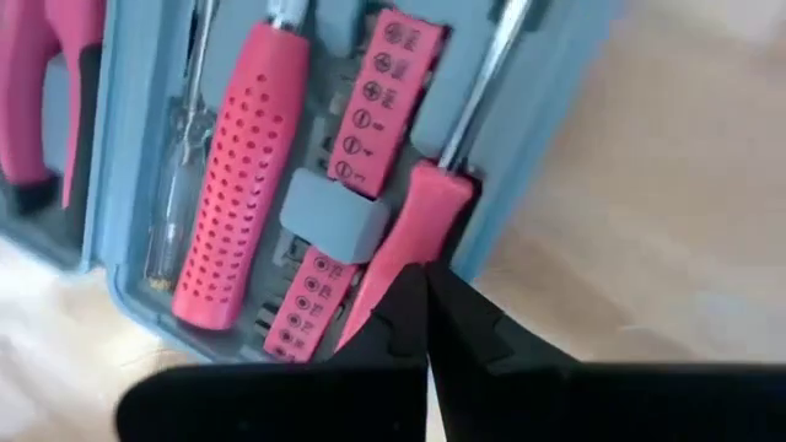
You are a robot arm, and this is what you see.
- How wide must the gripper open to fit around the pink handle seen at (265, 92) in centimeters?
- 1.9 cm
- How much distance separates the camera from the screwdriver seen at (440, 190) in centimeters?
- 9.9 cm
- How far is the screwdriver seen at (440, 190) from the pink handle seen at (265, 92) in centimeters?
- 5.2 cm
